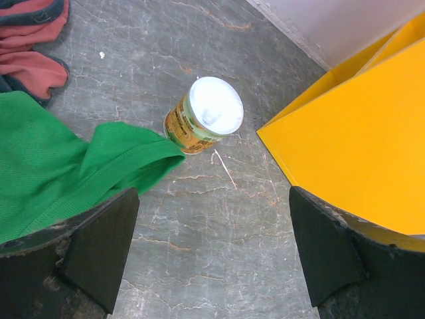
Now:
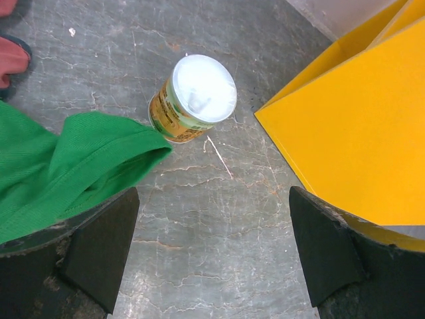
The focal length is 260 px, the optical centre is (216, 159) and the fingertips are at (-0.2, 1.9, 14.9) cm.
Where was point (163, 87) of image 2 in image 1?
[180, 103]
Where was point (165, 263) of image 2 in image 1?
[174, 262]
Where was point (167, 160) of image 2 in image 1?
[178, 169]
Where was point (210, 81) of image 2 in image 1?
[221, 99]
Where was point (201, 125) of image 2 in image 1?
[212, 136]
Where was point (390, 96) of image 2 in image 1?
[376, 115]
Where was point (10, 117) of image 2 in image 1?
[50, 123]
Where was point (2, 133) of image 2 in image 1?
[43, 136]
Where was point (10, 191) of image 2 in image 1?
[47, 185]
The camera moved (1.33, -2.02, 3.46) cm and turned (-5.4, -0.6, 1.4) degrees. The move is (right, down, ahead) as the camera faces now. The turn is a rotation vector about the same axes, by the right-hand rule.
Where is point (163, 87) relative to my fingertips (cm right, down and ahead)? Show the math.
In image 1: (180, 103)
Lens distortion: small
Corrected for the turn = (180, 103) rotated by (5.4, 0.6, -1.4) degrees = (180, 78)
Disparity in x = 180 - 163 = 17 px
Pixels from centre = 180 - 216 = -36 px
Depth = (focal length · move right - pixels from centre · move ahead) / disparity = (260 · 1.33 - (-36) · 3.46) / 17 = (345.8 - (-124.56)) / 17 = 470.36 / 17 = 27.7 cm
Right of the camera = (x - centre x) · depth / focal length = (163 - 216) · 27.7 / 260 = -5.6 cm
Down from the camera = (y - centre y) · depth / focal length = (87 - 159) · 27.7 / 260 = -7.7 cm
From the fingertips = (right, down, depth) - fingertips = (-5.6, -7.7, 27.7) - (-0.2, 1.9, 14.9) = (-5.4, -9.6, 12.8) cm
If I closed now, would that point be between the fingertips? no
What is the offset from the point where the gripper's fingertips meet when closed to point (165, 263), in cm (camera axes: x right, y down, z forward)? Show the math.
In image 1: (174, 262)
Lens distortion: small
Corrected for the turn = (174, 262) rotated by (5.4, 0.6, -1.4) degrees = (180, 235)
Disparity in y = 235 - 263 = -28 px
Pixels from centre = 235 - 159 = 76 px
Depth = (focal length · move down - pixels from centre · move ahead) / disparity = (260 · (-2.02) - 76 · 3.46) / (-28) = (-525.2 - 262.96) / (-28) = -788.16 / (-28) = 28.1 cm
Right of the camera = (x - centre x) · depth / focal length = (165 - 216) · 28.1 / 260 = -5.5 cm
Down from the camera = (y - centre y) · depth / focal length = (263 - 159) · 28.1 / 260 = 11.2 cm
From the fingertips = (right, down, depth) - fingertips = (-5.5, 11.2, 28.1) - (-0.2, 1.9, 14.9) = (-5.3, 9.3, 13.2) cm
If I closed now, would that point be between the fingertips? no
